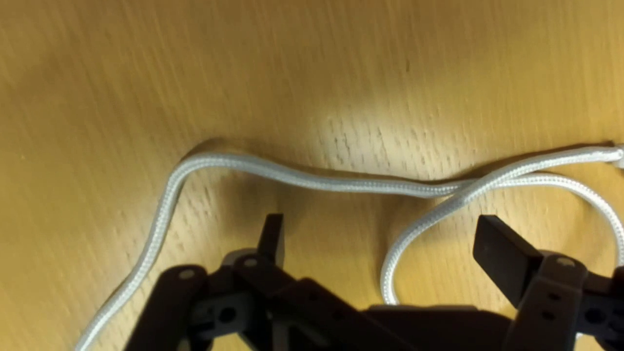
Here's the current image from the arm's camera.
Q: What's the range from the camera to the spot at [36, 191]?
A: 15.1 centimetres
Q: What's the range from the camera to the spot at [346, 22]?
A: 15.3 centimetres
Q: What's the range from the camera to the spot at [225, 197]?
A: 16.3 centimetres
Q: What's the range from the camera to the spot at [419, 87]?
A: 16.4 centimetres
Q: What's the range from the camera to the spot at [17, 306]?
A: 16.0 centimetres
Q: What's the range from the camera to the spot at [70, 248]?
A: 15.8 centimetres
